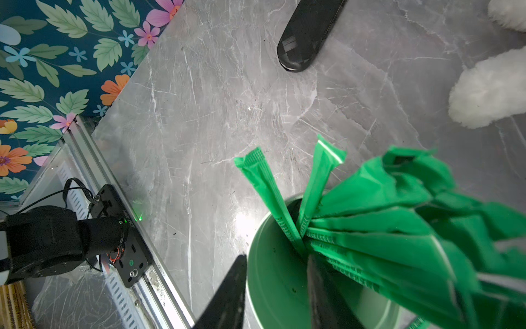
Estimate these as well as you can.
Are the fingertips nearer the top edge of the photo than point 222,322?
yes
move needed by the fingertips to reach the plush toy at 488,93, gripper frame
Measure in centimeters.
22.2 centimetres right, 6.1 centimetres up, 13.7 centimetres forward
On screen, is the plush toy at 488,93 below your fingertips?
no
